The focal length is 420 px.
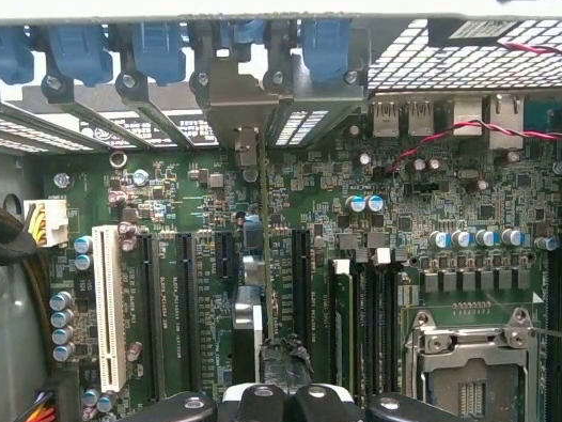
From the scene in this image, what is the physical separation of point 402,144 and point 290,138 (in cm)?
7.1

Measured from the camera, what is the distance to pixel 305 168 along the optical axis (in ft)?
0.75

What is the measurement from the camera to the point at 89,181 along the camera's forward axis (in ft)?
0.72

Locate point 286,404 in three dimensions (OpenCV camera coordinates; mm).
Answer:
(2, 52, 110)

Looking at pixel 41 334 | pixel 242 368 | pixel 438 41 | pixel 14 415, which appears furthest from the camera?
pixel 41 334

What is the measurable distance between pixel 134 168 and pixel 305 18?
16.5cm

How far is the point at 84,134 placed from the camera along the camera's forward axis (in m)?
0.17

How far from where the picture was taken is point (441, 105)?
214mm

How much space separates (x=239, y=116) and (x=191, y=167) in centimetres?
9.3

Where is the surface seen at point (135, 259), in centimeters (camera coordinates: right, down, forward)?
(-7.8, 2.6, 22.0)

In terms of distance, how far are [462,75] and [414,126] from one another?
0.04 metres

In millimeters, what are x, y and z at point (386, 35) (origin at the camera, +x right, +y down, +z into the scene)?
(30, -49, 122)

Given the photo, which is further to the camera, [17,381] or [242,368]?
[17,381]

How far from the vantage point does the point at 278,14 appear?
77 mm

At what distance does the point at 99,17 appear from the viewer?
2.95 inches

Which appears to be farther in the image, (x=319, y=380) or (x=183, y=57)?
(x=319, y=380)

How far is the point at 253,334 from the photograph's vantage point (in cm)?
15.8

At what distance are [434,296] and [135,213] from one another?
16.9 centimetres

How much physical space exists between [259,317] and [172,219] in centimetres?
8.9

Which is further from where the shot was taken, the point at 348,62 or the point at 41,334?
the point at 41,334

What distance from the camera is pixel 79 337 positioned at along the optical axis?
8.64 inches

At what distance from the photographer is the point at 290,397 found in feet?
0.37

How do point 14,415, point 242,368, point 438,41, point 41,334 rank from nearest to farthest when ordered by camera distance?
1. point 438,41
2. point 242,368
3. point 14,415
4. point 41,334
